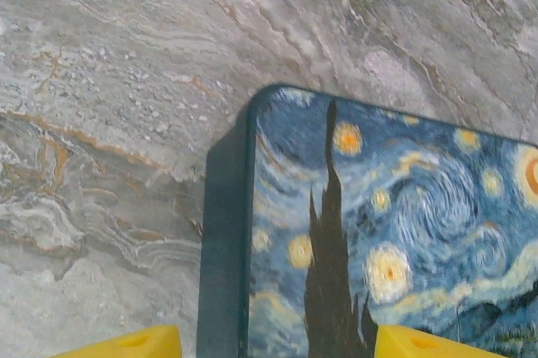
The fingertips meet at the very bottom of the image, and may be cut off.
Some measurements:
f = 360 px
**In which lateral direction, left or right, does the dark blue painted box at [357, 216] sit relative to the gripper? Return JSON.**
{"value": "right"}

**Vertical misalignment, gripper frame, to the dark blue painted box: how much and which way (centimeters)? Return JSON. Use signs: + is up.**
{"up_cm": 1.2}

**Moving forward 3 cm along where it's aimed, does the hand stay short of the dark blue painted box? Return JSON.**
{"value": true}

